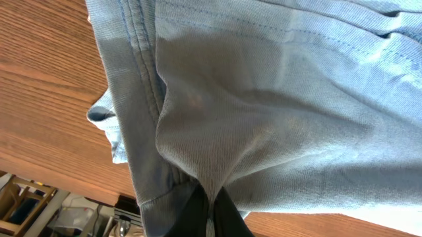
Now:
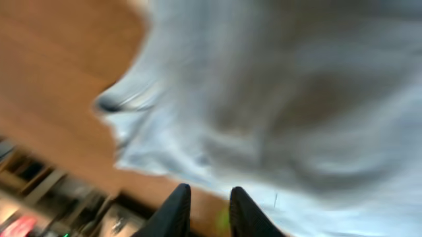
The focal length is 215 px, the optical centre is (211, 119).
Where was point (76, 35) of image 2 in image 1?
[65, 65]
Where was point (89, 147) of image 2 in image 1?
[86, 158]
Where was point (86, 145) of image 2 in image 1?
[83, 157]
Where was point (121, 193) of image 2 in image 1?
[119, 197]
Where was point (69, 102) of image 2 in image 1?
[64, 120]
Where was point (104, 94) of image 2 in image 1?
[93, 107]
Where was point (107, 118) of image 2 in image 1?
[100, 125]
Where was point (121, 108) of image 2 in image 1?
[109, 116]
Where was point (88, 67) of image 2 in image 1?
[77, 88]
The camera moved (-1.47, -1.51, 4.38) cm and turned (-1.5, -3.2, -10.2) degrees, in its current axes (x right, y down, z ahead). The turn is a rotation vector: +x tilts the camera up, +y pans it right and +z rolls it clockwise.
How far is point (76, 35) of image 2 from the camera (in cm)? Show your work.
Match in image 1: (65, 65)
Lens distortion: small
Corrected for the turn = (65, 65) rotated by (1.5, 3.2, 10.2) degrees = (93, 38)
Shift in x = 93 − 76 = 17 px
Pixels from centre = 93 − 211 = -118 px
Depth = (focal length × move right − pixels from centre × move ahead) / shift = (215 × (-1.47) − (-118) × 4.38) / 17 = (-316.05 − (-516.84)) / 17 = 200.79 / 17 = 11.8 cm
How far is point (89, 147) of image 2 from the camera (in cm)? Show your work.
Match in image 1: (86, 158)
Lens distortion: small
Corrected for the turn = (86, 158) rotated by (1.5, 3.2, 10.2) degrees = (98, 130)
Shift in y = 130 − 147 = -17 px
Pixels from centre = 130 − 119 = 11 px
Depth = (focal length × move down − pixels from centre × move ahead) / shift = (215 × (-1.51) − 11 × 4.38) / (-17) = (-324.65 − 48.18) / (-17) = -372.83 / (-17) = 21.9 cm
